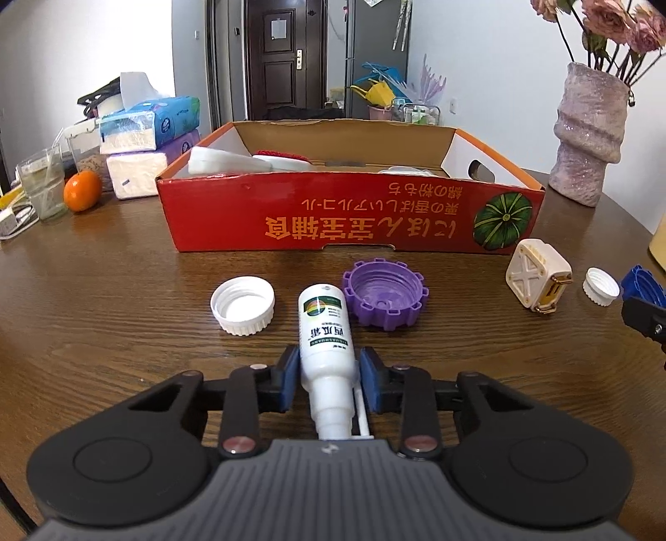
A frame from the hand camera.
depth from camera, the small white spray bottle vs the red cardboard box at pixel 354,219: closer
For the red cardboard box at pixel 354,219 to get to the white cap at pixel 243,306, it must be dragged across the image to the left.
Which way the white cap at pixel 243,306 moves to reach the purple cap at pixel 385,293, left or right in the image: right.
Given the location of the white cap at pixel 243,306, the move that brings the small white spray bottle at pixel 326,332 there in camera terms is 2.1 inches left, 0.3 inches up and 1.8 inches forward.
Sliding the small white spray bottle over to the red cardboard box at pixel 354,219 would move it in the image in this vertical direction: up.
